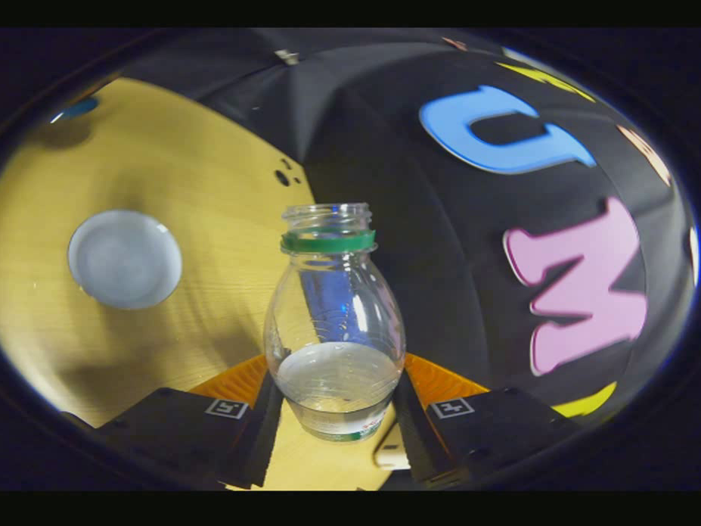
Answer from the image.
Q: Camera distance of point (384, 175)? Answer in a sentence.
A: The depth is 41.7 centimetres.
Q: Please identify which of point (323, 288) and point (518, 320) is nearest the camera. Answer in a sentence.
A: I'd say point (323, 288).
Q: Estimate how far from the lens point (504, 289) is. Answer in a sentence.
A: The camera is 29.9 centimetres from point (504, 289).
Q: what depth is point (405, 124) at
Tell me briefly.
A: 37.6 centimetres from the camera.
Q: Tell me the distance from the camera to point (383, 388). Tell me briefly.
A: 9.1 centimetres, roughly.
